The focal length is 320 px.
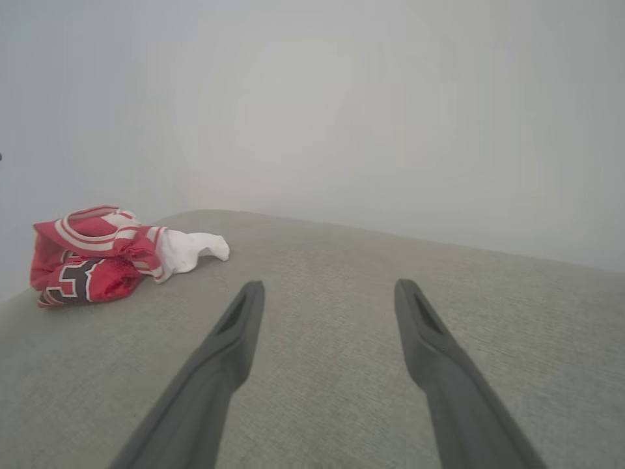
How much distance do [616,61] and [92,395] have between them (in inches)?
21.80

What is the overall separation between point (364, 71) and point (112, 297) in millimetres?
419

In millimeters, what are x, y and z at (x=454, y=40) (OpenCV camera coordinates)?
(165, -228, 366)

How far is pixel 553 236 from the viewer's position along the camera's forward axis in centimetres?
40.5

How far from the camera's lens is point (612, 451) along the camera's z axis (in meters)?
0.143

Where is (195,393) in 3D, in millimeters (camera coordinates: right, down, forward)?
(-25, 33, 68)

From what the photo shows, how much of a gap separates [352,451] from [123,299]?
0.290 m

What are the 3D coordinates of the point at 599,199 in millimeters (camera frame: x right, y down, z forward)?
(335, -41, 358)

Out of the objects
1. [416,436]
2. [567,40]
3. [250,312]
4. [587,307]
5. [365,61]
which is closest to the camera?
[250,312]

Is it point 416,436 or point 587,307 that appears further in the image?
point 587,307

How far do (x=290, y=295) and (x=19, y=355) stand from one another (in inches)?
10.70

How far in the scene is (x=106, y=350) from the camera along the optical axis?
28.1 cm

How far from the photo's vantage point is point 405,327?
8.7 cm

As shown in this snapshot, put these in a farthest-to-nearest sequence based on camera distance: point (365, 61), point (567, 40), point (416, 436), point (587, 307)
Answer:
1. point (365, 61)
2. point (567, 40)
3. point (587, 307)
4. point (416, 436)

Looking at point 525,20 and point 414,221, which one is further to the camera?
point 414,221

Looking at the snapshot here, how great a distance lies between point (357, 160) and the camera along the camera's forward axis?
1.709ft

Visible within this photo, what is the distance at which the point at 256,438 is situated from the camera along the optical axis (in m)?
0.185

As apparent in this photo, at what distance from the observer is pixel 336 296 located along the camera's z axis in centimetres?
28.3

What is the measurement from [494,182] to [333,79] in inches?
10.70

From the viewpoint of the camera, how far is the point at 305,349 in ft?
0.772

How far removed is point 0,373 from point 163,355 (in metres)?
0.175

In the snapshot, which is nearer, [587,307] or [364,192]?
[587,307]

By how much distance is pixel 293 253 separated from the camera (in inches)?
14.40
